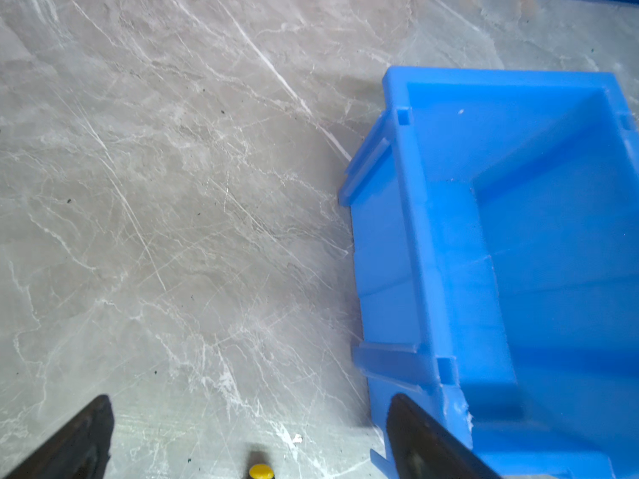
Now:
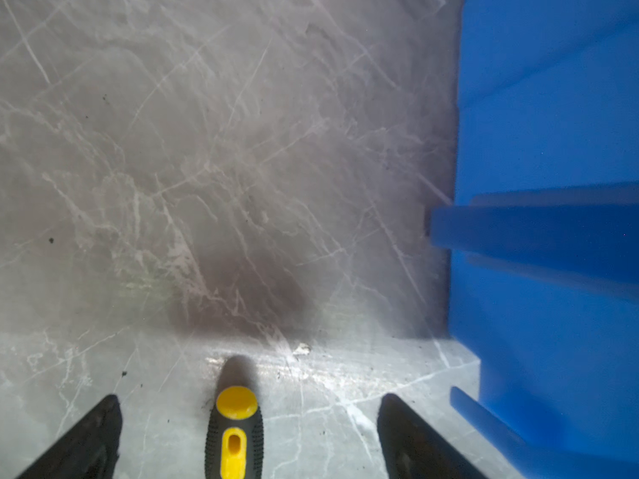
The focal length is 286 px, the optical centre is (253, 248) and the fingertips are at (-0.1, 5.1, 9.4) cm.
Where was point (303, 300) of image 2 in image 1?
[296, 405]
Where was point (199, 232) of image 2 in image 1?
[237, 365]
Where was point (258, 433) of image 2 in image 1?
out of view
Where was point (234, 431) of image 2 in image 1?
out of view
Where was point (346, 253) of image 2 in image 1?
[317, 375]
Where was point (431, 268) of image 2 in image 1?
[363, 383]
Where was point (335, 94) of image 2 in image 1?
[303, 292]
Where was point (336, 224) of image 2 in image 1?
[310, 358]
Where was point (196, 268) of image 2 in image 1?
[235, 386]
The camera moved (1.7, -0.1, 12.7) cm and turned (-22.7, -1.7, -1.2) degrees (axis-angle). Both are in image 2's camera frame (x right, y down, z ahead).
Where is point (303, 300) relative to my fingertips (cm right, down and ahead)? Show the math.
Match in image 1: (296, 405)
Lens distortion: small, but non-square pixels can throw off triangulation
Depth by eye ~ 13.3 cm
Right of the camera = (x - centre x) * depth / focal length = (303 - 253) * 13.3 / 286 = 2.3 cm
Down from the camera = (y - centre y) * depth / focal length = (300 - 248) * 13.3 / 286 = 2.4 cm
Offset = (right, down, depth) - fingertips = (2.3, 2.4, 13.3) - (-0.1, 5.1, 9.4) = (2.4, -2.7, 3.9) cm
Between the fingers? no
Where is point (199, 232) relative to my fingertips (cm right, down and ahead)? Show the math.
Match in image 1: (237, 365)
Lens distortion: small
Without the rotation = (237, 365) rotated by (22.7, 1.7, 1.2) degrees = (245, 245)
Shift in x = 245 - 199 = 46 px
Pixels from centre = 245 - 253 = -8 px
Depth = (focal length * move right - pixels from centre * move ahead) / shift = (286 * 1.7 - (-8) * 12.7) / 46 = (486.2 - (-101.6)) / 46 = 587.8 / 46 = 12.8 cm
Right of the camera = (x - centre x) * depth / focal length = (199 - 253) * 12.8 / 286 = -2.4 cm
Down from the camera = (y - centre y) * depth / focal length = (232 - 248) * 12.8 / 286 = -0.7 cm
Offset = (right, down, depth) - fingertips = (-2.4, -0.7, 12.8) - (-0.1, 5.1, 9.4) = (-2.3, -5.8, 3.4) cm
Between the fingers? no
